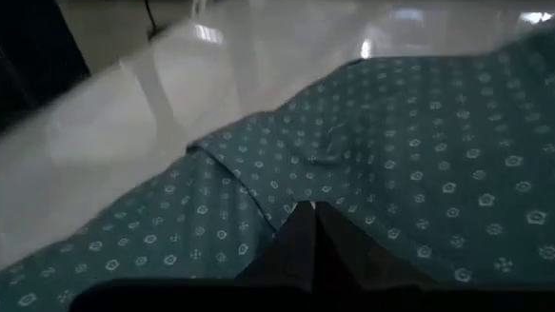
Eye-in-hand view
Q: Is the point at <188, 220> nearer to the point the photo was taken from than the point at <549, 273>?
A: No
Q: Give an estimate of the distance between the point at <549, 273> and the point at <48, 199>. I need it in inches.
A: 8.5
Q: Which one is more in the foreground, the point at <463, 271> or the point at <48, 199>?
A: point at <463, 271>
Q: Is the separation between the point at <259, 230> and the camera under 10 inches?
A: Yes
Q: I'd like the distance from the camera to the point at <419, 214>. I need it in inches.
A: 4.9
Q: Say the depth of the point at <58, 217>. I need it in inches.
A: 5.9
